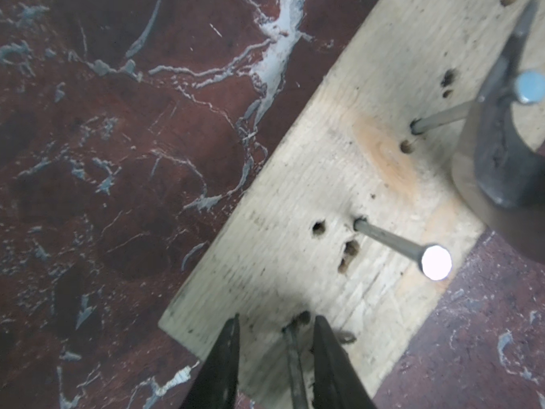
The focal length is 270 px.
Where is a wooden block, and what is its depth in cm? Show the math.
Position in the image: (339, 172)
Endpoints: (310, 100), (468, 209)
Span in pixels = √((468 - 310)² + (209 - 100)²) = 192 px
True span ≈ 7.0 cm
Depth = focal length · true span / span in pixels = 270 · 7.0 / 192 = 9.8 cm
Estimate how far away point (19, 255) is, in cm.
13.6
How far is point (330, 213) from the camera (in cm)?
10.0
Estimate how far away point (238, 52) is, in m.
0.139
